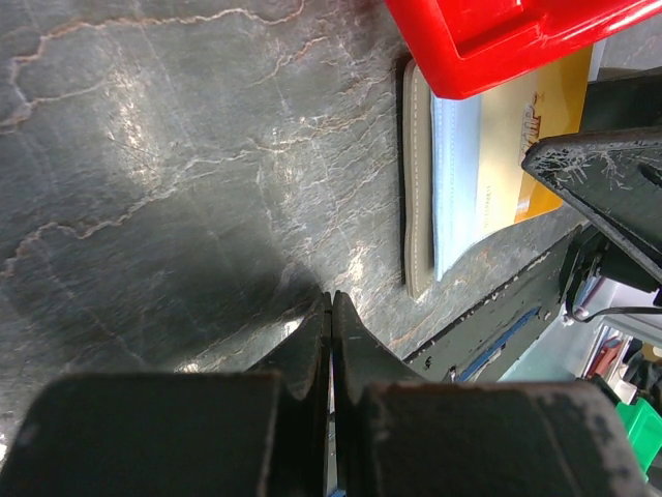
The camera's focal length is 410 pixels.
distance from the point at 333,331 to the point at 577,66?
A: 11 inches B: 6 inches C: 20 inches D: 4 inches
B

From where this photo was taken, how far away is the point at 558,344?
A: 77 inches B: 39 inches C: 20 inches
C

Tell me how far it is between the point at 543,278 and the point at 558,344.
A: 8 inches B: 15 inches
A

